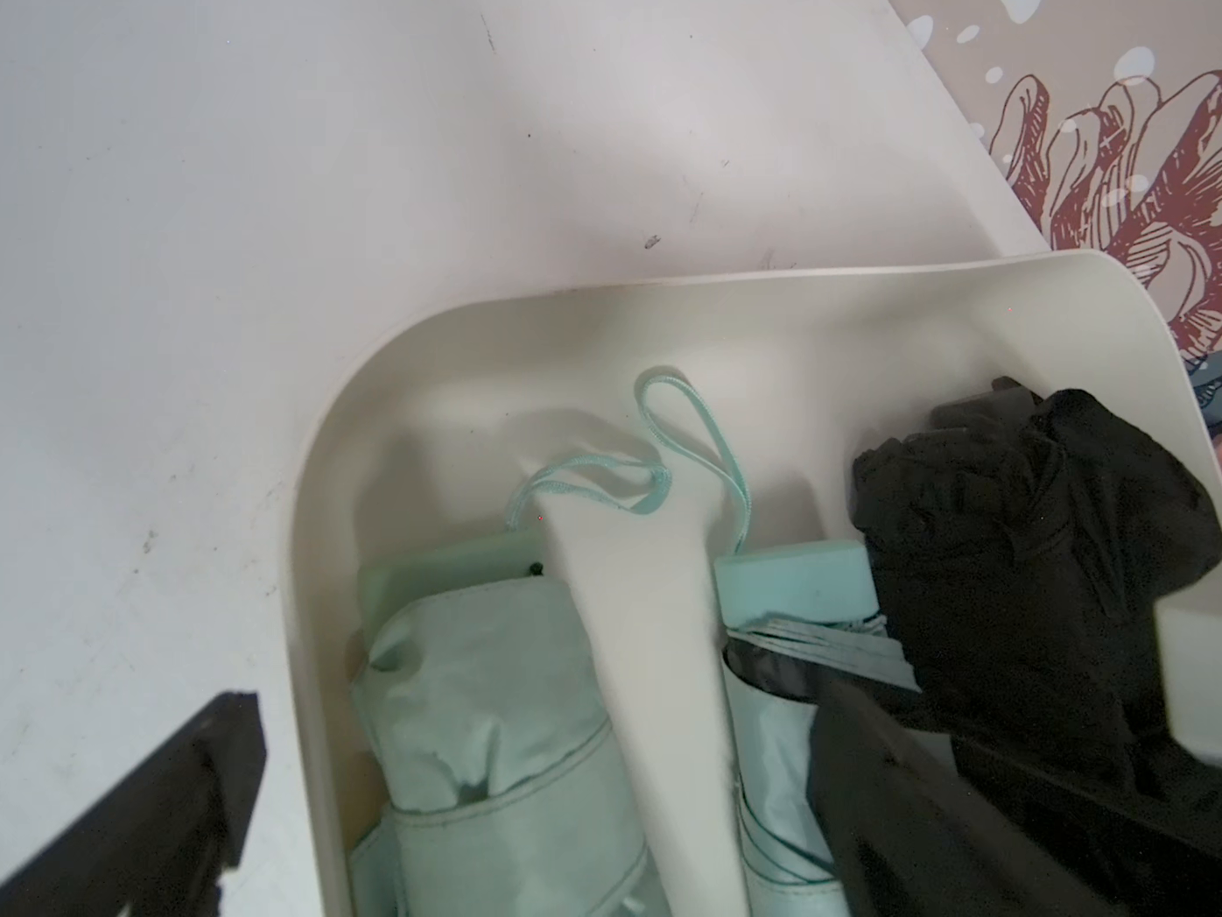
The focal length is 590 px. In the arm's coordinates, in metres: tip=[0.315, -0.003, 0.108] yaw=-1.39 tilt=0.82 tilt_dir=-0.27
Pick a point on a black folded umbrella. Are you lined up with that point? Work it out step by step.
Black folded umbrella: pixel (1028, 523)
Spot straight below the gripper: (451, 659)
Offset right in the image ≈ 0.214 m
Offset up in the image ≈ 0.030 m
Image right, in the arm's axes = (cos(yaw), sin(yaw)) = (cos(-1.39), sin(-1.39)) = (0.180, -0.984)
Image up, in the arm's axes = (-sin(yaw), cos(yaw)) = (0.984, 0.180)
Move = offset right × image right + offset up × image up = 0.214 × (0.180, -0.984) + 0.030 × (0.984, 0.180) = (0.068, -0.205) m
Target = tip + move = (0.315, -0.003) + (0.068, -0.205) = (0.383, -0.208) m
Length of the move = √(0.068² + (-0.205)²) = 0.216 m
Lined up (within 0.02 m)? 0.216 ≥ 0.02, so no
